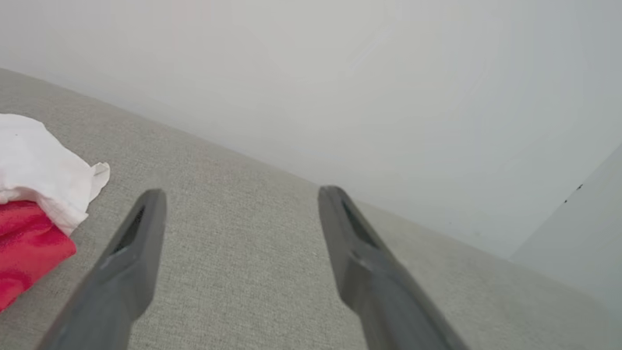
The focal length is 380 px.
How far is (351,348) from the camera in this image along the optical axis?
10.90 inches

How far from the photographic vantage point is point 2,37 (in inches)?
17.68

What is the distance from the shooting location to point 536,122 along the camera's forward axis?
2.273 ft

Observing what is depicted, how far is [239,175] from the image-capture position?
384mm

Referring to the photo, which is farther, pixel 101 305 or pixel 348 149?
pixel 348 149

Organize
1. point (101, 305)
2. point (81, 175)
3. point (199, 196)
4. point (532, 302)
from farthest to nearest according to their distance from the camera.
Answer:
point (532, 302), point (199, 196), point (81, 175), point (101, 305)

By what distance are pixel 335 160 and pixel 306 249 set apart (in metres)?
0.346

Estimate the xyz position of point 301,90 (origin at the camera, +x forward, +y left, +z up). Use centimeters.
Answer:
(58.3, 1.5, 12.9)

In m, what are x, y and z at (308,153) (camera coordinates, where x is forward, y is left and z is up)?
(0.650, 0.006, 0.037)

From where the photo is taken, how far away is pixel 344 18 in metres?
0.532

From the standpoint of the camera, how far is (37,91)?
358 mm

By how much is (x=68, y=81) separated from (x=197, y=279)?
42.5 centimetres

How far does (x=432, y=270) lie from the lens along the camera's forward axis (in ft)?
1.288

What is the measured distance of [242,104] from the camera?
1.895 feet

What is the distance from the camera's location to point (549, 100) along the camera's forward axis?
0.673 meters

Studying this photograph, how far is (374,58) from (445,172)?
265 millimetres

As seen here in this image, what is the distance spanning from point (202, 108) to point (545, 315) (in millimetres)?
483

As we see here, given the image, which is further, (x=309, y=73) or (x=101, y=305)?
(x=309, y=73)

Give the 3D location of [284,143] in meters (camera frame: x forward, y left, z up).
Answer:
(0.631, 0.045, 0.052)

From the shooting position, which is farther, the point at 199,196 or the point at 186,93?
the point at 186,93

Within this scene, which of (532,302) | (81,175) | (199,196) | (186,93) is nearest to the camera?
(81,175)

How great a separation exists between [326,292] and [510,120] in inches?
20.64

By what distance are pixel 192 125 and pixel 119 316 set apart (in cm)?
54.4
